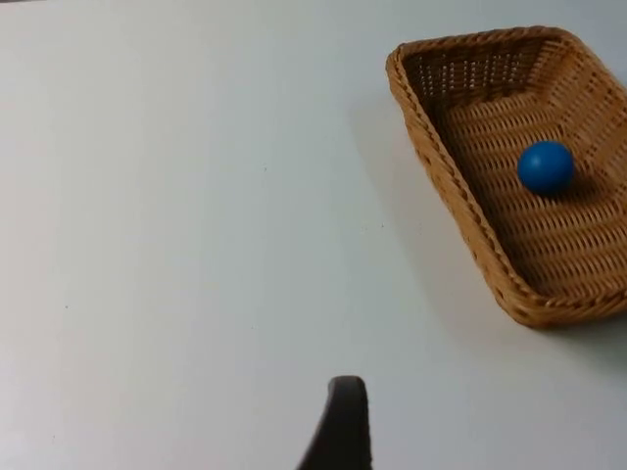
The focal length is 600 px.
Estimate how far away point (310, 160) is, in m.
0.56
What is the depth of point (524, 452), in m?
0.40
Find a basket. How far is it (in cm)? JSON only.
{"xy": [431, 147], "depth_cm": 48.7}
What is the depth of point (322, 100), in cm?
61.2
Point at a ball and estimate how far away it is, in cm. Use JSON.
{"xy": [546, 166], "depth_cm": 50.1}
